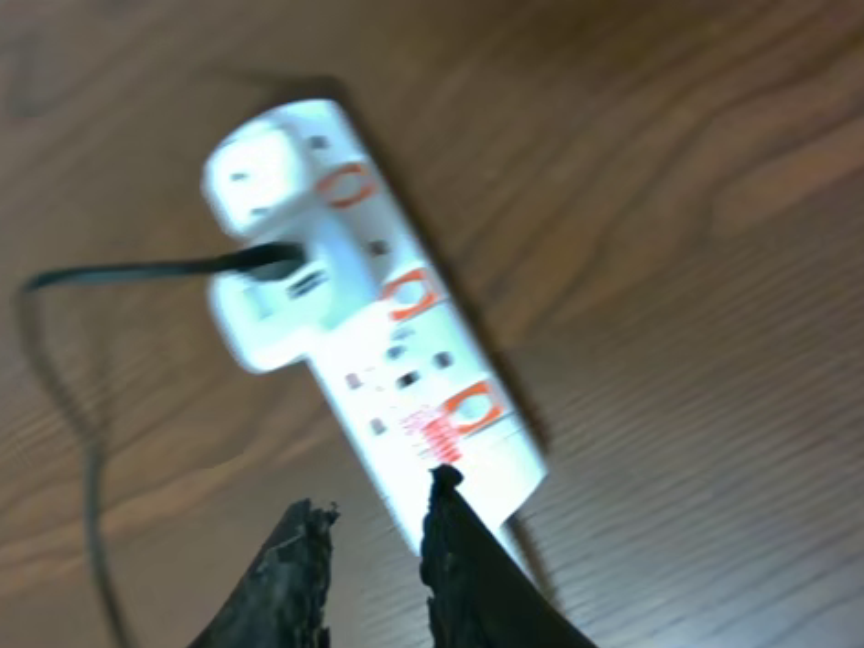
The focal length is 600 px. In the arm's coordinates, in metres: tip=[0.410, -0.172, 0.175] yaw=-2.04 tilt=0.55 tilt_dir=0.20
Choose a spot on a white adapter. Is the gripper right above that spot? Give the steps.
White adapter: pixel (363, 317)
Going straight down, the gripper lands at: (494, 413)
Offset right in the picture ≈ -0.054 m
Offset up in the picture ≈ 0.039 m
Picture right, in the arm's axes = (cos(yaw), sin(yaw)) = (cos(-2.04), sin(-2.04)) = (-0.452, -0.892)
Picture up, in the arm's axes = (-sin(yaw), cos(yaw)) = (0.892, -0.452)
Move = offset right · picture right + offset up · picture up = -0.054 · (-0.452, -0.892) + 0.039 · (0.892, -0.452) = (0.059, 0.031) m
Goal = tip + move = (0.410, -0.172) + (0.059, 0.031) = (0.469, -0.141) m
Distance to move = √(0.059² + 0.031²) = 0.067 m
Lined up (within 0.02 m)? 0.067 ≥ 0.02, so no
